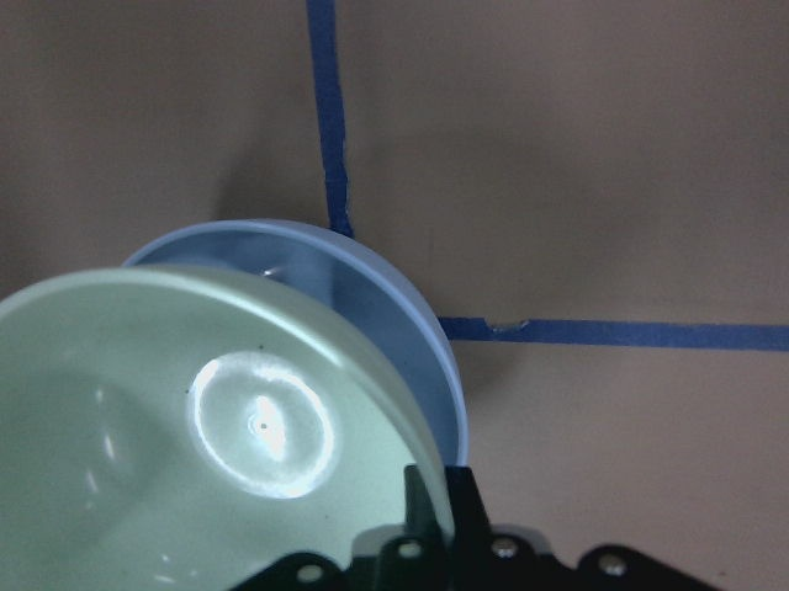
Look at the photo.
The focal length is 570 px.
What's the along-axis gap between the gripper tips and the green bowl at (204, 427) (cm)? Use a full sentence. The gripper's remaining advance to be level with the green bowl at (204, 427) is 3.6 cm.
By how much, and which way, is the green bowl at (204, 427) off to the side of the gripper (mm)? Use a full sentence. For the fingers to line up with the green bowl at (204, 427), the hand should shift 78 mm to the left.
